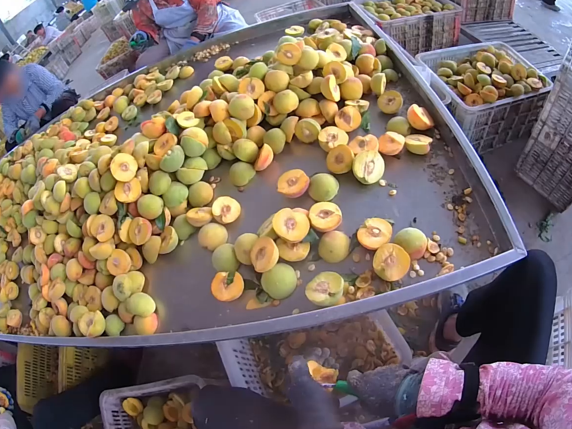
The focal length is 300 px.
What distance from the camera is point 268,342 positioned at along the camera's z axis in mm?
765

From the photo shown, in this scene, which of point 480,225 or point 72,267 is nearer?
point 480,225

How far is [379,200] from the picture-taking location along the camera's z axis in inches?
22.81

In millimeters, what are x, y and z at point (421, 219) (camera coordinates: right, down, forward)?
(259, 10, 538)

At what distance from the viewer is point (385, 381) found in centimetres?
34.4

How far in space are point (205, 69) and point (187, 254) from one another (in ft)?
2.465

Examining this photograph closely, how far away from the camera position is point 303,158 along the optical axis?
707 mm

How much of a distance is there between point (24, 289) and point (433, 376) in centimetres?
109.3

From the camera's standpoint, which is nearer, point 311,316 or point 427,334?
point 311,316

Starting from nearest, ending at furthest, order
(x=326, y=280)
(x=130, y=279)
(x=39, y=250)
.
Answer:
(x=326, y=280) < (x=130, y=279) < (x=39, y=250)

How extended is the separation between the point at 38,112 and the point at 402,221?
184.5 centimetres

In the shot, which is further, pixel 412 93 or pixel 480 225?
pixel 412 93

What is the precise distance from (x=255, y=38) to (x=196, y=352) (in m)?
1.161

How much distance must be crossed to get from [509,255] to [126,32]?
2213 millimetres

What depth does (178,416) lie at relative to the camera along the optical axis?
61.1 centimetres

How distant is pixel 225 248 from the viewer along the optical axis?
579mm

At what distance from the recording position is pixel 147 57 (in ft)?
4.018

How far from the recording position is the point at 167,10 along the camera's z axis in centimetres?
110.3

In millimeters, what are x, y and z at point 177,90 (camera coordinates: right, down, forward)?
(-400, -454, 994)

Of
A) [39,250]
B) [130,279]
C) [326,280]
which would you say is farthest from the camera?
[39,250]

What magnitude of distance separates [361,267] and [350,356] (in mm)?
228

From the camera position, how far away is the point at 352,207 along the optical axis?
1.918 feet

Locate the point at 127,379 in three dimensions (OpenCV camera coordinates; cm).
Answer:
(-57.0, 59.5, 86.1)
